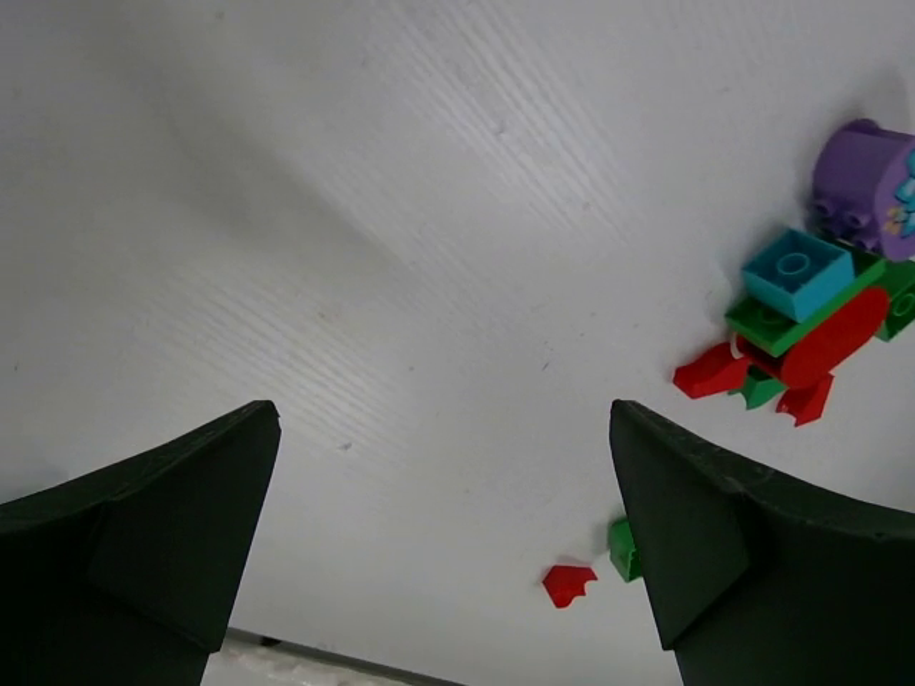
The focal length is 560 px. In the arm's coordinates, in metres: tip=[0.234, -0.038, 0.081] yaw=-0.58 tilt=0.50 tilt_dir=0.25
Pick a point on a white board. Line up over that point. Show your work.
White board: at (443, 227)
Going straight down, the gripper lands at: (378, 300)
Offset right in the image ≈ 0.027 m
Offset up in the image ≈ 0.025 m
Image right, in the arm's axes = (cos(yaw), sin(yaw)) = (cos(-0.58), sin(-0.58)) = (0.836, -0.548)
Image up, in the arm's axes = (-sin(yaw), cos(yaw)) = (0.548, 0.836)
Move = offset right * image right + offset up * image up = 0.027 * (0.836, -0.548) + 0.025 * (0.548, 0.836) = (0.036, 0.006) m
New position = tip + move = (0.234, -0.038) + (0.036, 0.006) = (0.270, -0.032) m
Distance to move = sqrt(0.036^2 + 0.006^2) = 0.036 m
Lined up before the move (within 0.02 m)? 0.036 >= 0.02, so no
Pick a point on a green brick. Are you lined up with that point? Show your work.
Green brick: at (758, 322)
Going straight down, the gripper lands at: (378, 300)
Offset right in the image ≈ 0.180 m
Offset up in the image ≈ -0.036 m
Image right, in the arm's axes = (cos(yaw), sin(yaw)) = (cos(-0.58), sin(-0.58)) = (0.836, -0.548)
Image up, in the arm's axes = (-sin(yaw), cos(yaw)) = (0.548, 0.836)
Move = offset right * image right + offset up * image up = 0.180 * (0.836, -0.548) + (-0.036) * (0.548, 0.836) = (0.131, -0.129) m
New position = tip + move = (0.234, -0.038) + (0.131, -0.129) = (0.365, -0.167) m
Distance to move = sqrt(0.131^2 + (-0.129)^2) = 0.184 m
Lined up (within 0.02 m)? 0.184 >= 0.02, so no
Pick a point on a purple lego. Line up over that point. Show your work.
Purple lego: at (865, 165)
Going straight down, the gripper lands at: (378, 300)
Offset right in the image ≈ 0.205 m
Offset up in the image ≈ 0.037 m
Image right, in the arm's axes = (cos(yaw), sin(yaw)) = (cos(-0.58), sin(-0.58)) = (0.836, -0.548)
Image up, in the arm's axes = (-sin(yaw), cos(yaw)) = (0.548, 0.836)
Move = offset right * image right + offset up * image up = 0.205 * (0.836, -0.548) + 0.037 * (0.548, 0.836) = (0.192, -0.081) m
New position = tip + move = (0.234, -0.038) + (0.192, -0.081) = (0.426, -0.119) m
Distance to move = sqrt(0.192^2 + (-0.081)^2) = 0.208 m
Lined up before the move (within 0.02 m)? 0.208 >= 0.02, so no
